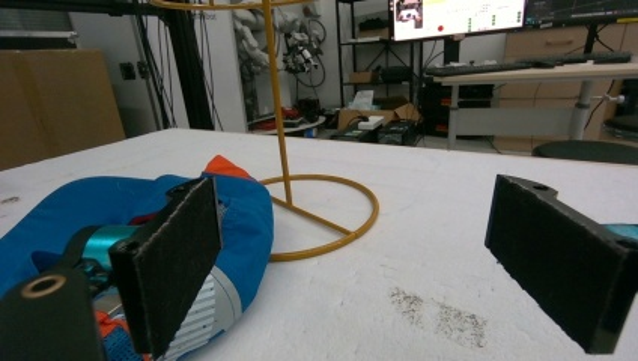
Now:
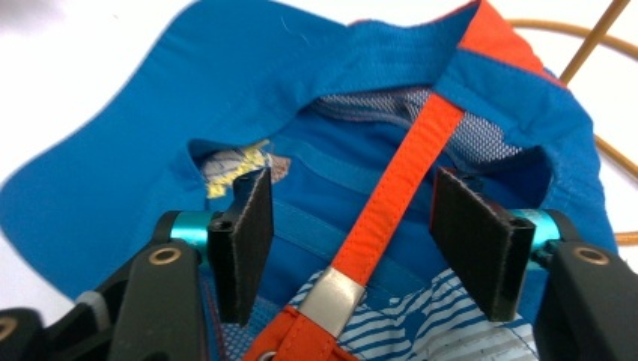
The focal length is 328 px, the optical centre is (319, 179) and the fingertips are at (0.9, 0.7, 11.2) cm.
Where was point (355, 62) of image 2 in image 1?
[159, 193]
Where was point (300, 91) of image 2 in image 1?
[124, 216]
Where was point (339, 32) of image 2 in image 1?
[150, 184]
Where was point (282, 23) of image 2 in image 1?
[117, 186]
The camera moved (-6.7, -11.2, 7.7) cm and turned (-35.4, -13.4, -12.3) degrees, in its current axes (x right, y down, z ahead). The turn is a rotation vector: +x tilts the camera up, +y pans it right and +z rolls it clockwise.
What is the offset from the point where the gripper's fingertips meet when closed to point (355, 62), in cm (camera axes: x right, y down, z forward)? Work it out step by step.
In image 1: (159, 193)
Lens distortion: small
With the camera's turn undone = (159, 193) rotated by (35.4, 13.4, 12.3) degrees = (249, -58)
Shift in y = -58 - 62 = -120 px
Pixels from centre = -58 - 179 = -237 px
Depth = (focal length * move down - pixels from centre * move ahead) / shift = (328 * (-11.2) - (-237) * 7.7) / (-120) = (-3673.6 - (-1824.9)) / (-120) = -1848.7 / (-120) = 15.4 cm
Right of the camera = (x - centre x) * depth / focal length = (355 - 319) * 15.4 / 328 = 1.7 cm
Down from the camera = (y - centre y) * depth / focal length = (62 - 179) * 15.4 / 328 = -5.5 cm
From the fingertips = (right, down, depth) - fingertips = (1.7, -5.5, 15.4) - (0.9, 0.7, 11.2) = (0.8, -6.2, 4.2) cm
Between the fingers? no
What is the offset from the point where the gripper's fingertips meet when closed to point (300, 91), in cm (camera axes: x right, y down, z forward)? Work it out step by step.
In image 1: (124, 216)
Lens distortion: small
With the camera's turn undone = (124, 216) rotated by (35.4, 13.4, 12.3) degrees = (215, -34)
Shift in y = -34 - 91 = -125 px
Pixels from centre = -34 - 179 = -213 px
Depth = (focal length * move down - pixels from centre * move ahead) / shift = (328 * (-11.2) - (-213) * 7.7) / (-125) = (-3673.6 - (-1640.1)) / (-125) = -2033.5 / (-125) = 16.3 cm
Right of the camera = (x - centre x) * depth / focal length = (300 - 319) * 16.3 / 328 = -0.9 cm
Down from the camera = (y - centre y) * depth / focal length = (91 - 179) * 16.3 / 328 = -4.4 cm
From the fingertips = (right, down, depth) - fingertips = (-0.9, -4.4, 16.3) - (0.9, 0.7, 11.2) = (-1.8, -5.1, 5.1) cm
Between the fingers? no
